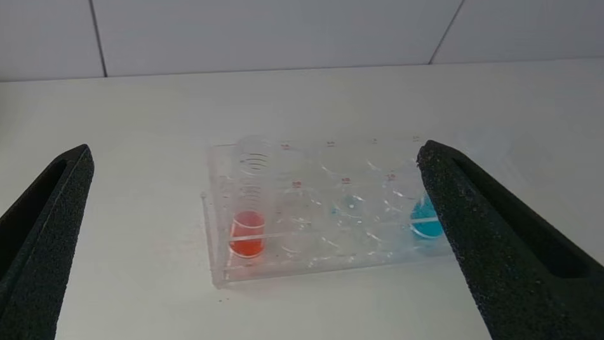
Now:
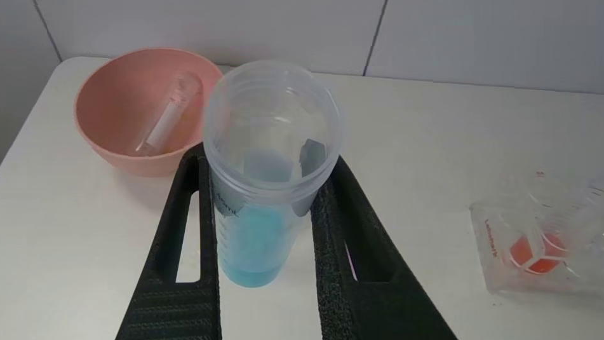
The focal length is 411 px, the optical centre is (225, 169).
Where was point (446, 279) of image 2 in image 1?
[171, 283]
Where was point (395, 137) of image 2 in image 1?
[132, 138]
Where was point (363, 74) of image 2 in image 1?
[104, 74]
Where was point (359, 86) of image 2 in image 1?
[95, 88]
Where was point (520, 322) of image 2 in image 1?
[245, 312]
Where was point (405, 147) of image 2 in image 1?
[141, 147]
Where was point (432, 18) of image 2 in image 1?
[145, 8]
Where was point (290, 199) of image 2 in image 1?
moved
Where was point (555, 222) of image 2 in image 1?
[247, 199]
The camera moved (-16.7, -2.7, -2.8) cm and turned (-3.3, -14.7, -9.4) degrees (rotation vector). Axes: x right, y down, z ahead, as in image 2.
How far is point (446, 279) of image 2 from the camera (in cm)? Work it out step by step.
Same point in image 1: (171, 283)
Lens distortion: small
With the camera's turn undone = (171, 283) rotated by (3.3, 14.7, 9.4) degrees = (261, 256)
Disparity in x = 261 − 446 = -185 px
Pixels from centre = 261 − 225 = 36 px
Depth = (focal length × move right − pixels from centre × move ahead) ÷ disparity = (411 × (-16.7) − 36 × (-2.8)) ÷ (-185) = (-6863.7 − (-100.8)) ÷ (-185) = -6762.9 ÷ (-185) = 36.6 cm
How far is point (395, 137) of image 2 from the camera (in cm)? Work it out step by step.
Same point in image 1: (132, 138)
Lens distortion: small
With the camera's turn undone = (132, 138) rotated by (3.3, 14.7, 9.4) degrees = (246, 109)
Disparity in x = 246 − 395 = -149 px
Pixels from centre = 246 − 225 = 21 px
Depth = (focal length × move right − pixels from centre × move ahead) ÷ disparity = (411 × (-16.7) − 21 × (-2.8)) ÷ (-149) = (-6863.7 − (-58.8)) ÷ (-149) = -6804.9 ÷ (-149) = 45.7 cm
